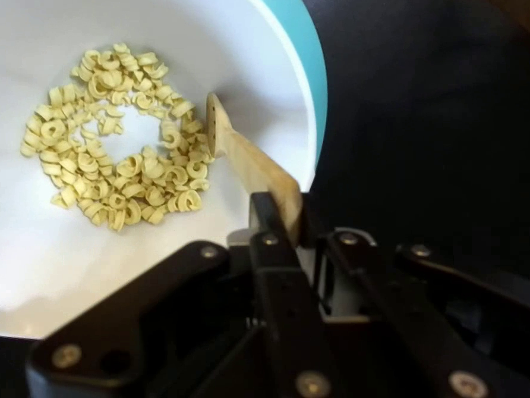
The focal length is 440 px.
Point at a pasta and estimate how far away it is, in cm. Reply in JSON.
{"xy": [125, 193], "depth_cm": 43.5}
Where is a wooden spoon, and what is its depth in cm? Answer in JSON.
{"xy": [265, 176], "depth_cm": 17.4}
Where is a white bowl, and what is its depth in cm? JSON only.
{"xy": [27, 265], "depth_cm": 36.8}
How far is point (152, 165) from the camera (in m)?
0.43
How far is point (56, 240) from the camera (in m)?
0.41
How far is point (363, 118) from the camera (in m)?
0.47
